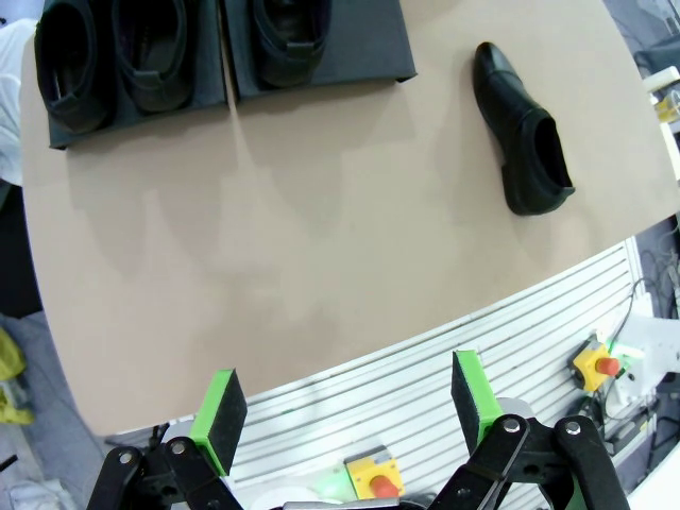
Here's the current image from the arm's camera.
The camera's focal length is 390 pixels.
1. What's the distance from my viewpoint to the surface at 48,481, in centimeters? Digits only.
105.2
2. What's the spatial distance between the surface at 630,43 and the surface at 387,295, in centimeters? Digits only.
284.1
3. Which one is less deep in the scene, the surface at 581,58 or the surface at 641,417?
surface at 581,58
